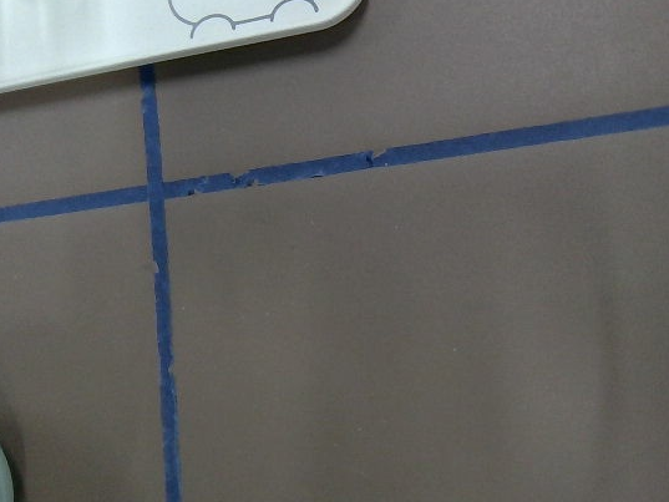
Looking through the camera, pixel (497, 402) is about 11.5 inches away.
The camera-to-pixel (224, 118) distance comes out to 13.4 inches.
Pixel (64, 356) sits 14.0 inches from the camera.
